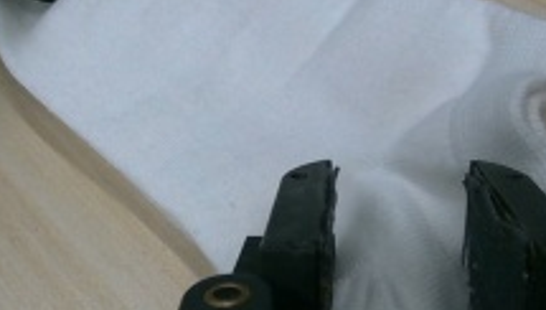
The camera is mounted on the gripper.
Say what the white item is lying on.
The white item is lying on a light wood-look surface.

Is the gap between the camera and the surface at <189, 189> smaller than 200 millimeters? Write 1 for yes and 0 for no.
1

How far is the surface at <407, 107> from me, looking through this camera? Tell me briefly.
Maybe 107 millimeters.

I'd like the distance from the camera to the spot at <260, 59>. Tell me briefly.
131 millimeters from the camera.

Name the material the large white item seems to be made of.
Fabric

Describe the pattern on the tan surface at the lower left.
Faint wood grain

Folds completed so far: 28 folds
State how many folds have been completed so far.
28 folds have been completed so far.

